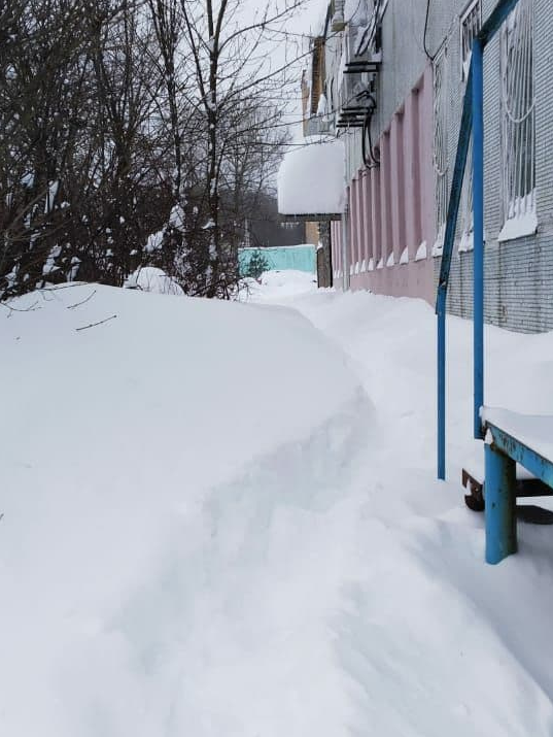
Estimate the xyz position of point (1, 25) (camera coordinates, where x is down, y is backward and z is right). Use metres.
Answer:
(-1.48, -4.32, -1.19)

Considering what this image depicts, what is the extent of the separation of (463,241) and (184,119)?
454 centimetres

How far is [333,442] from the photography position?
14.3 ft

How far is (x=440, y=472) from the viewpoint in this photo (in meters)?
3.90

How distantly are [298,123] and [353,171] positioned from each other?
23.1 ft

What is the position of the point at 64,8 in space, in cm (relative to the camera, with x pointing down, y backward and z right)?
(-185, -515, -109)

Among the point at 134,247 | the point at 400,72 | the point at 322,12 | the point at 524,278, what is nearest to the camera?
the point at 524,278

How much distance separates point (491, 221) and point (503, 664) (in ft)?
19.6

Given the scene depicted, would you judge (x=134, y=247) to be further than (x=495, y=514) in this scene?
Yes

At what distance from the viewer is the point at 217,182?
11785mm

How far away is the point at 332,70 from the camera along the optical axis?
22859mm

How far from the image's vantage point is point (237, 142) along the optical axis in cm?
1260

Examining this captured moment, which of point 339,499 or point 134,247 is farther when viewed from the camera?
point 134,247

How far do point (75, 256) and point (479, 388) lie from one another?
442 centimetres

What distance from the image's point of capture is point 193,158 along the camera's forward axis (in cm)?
1208

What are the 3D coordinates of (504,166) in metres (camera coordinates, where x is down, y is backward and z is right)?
(-1.56, -7.67, 1.76)

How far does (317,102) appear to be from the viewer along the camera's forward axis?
124ft

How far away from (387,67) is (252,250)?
430 centimetres

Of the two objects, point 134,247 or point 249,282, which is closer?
point 134,247

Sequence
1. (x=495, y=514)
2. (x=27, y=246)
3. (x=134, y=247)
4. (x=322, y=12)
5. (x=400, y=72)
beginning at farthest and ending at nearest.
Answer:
(x=322, y=12)
(x=400, y=72)
(x=134, y=247)
(x=27, y=246)
(x=495, y=514)

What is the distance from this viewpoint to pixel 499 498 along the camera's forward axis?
10.2ft

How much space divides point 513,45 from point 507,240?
1.50 m

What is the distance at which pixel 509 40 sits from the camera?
7601 mm
